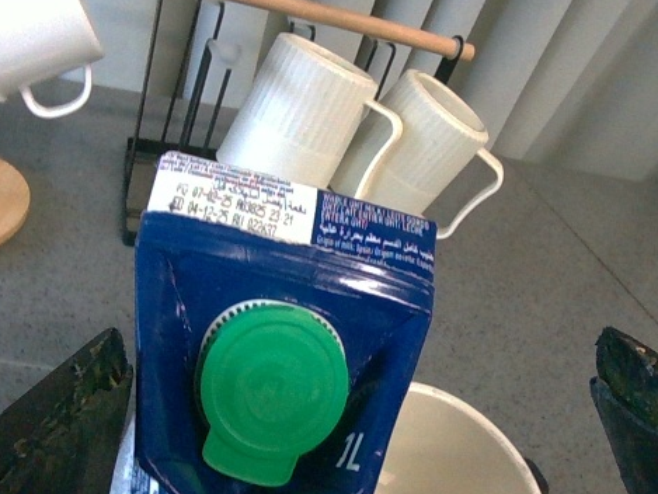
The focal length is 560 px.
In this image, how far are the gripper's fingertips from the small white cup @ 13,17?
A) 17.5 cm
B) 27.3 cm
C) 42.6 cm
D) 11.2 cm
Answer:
B) 27.3 cm
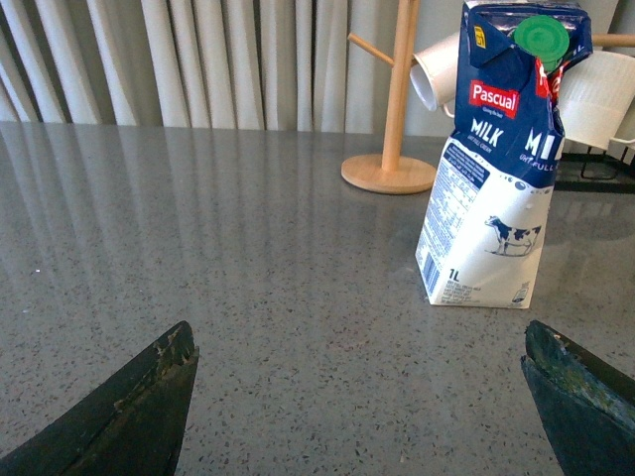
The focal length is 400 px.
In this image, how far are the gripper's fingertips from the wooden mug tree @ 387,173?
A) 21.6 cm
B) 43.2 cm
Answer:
B) 43.2 cm
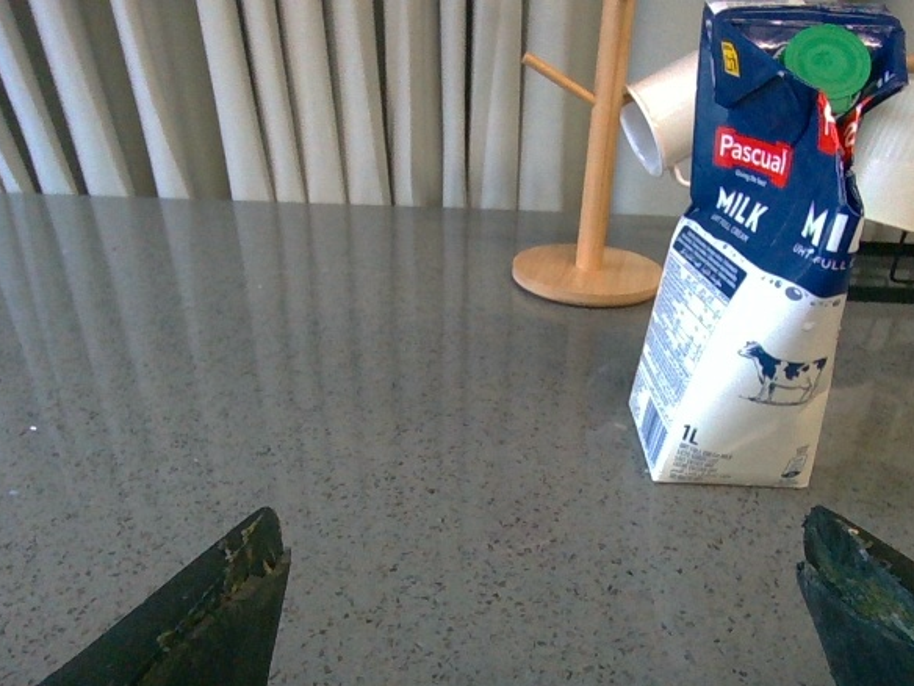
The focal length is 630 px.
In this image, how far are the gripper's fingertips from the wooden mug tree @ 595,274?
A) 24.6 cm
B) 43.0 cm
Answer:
B) 43.0 cm
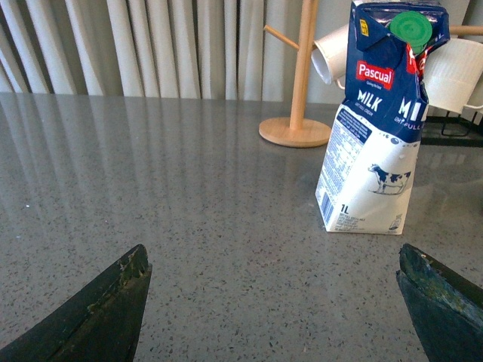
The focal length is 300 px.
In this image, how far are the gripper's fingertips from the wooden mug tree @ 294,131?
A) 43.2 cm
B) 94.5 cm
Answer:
A) 43.2 cm
